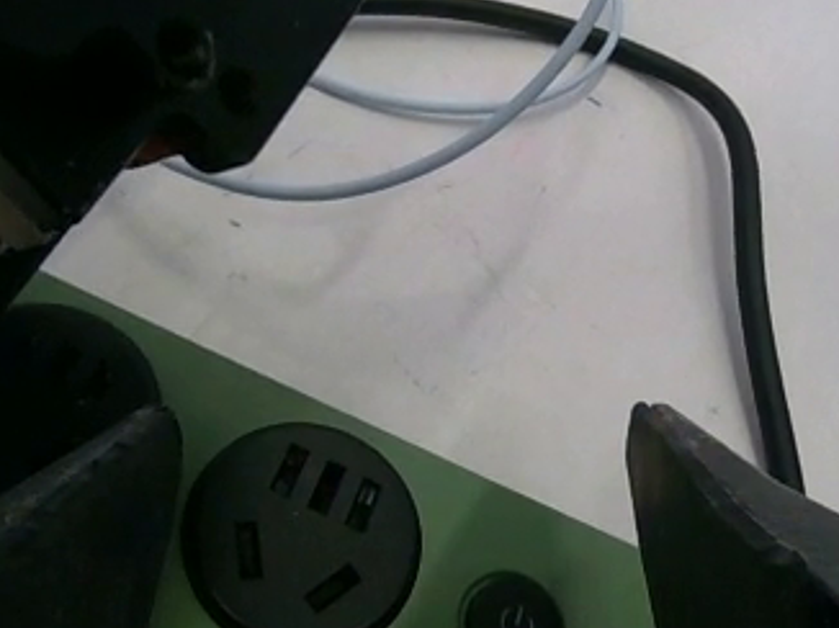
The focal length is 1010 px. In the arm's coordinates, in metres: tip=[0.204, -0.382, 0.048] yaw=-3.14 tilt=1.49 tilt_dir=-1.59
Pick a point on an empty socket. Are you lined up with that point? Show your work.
Empty socket: pixel (302, 570)
Spot straight below the gripper: (377, 472)
Offset right in the image ≈ -0.011 m
Offset up in the image ≈ -0.017 m
Image right, in the arm's axes = (cos(yaw), sin(yaw)) = (cos(-3.14), sin(-3.14)) = (-1.000, -0.002)
Image up, in the arm's axes = (-sin(yaw), cos(yaw)) = (0.002, -1.000)
Move = offset right · image right + offset up · image up = -0.011 · (-1.000, -0.002) + (-0.017) · (0.002, -1.000) = (0.011, 0.017) m
New position = tip + move = (0.204, -0.382) + (0.011, 0.017) = (0.215, -0.365) m
Distance to move = √(0.011² + 0.017²) = 0.02025 m
Lined up (within 0.02 m)? 0.02025 ≥ 0.02, so no
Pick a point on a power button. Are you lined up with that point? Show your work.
Power button: pixel (513, 626)
Spot straight below the gripper: (377, 472)
Offset right in the image ≈ 0.023 m
Offset up in the image ≈ -0.021 m
Image right, in the arm's axes = (cos(yaw), sin(yaw)) = (cos(-3.14), sin(-3.14)) = (-1.000, -0.002)
Image up, in the arm's axes = (-sin(yaw), cos(yaw)) = (0.002, -1.000)
Move = offset right · image right + offset up · image up = 0.023 · (-1.000, -0.002) + (-0.021) · (0.002, -1.000) = (-0.023, 0.021) m
New position = tip + move = (0.204, -0.382) + (-0.023, 0.021) = (0.181, -0.361) m
Distance to move = √((-0.023)² + 0.021²) = 0.031 m
Lined up (within 0.02 m)? 0.031 ≥ 0.02, so no
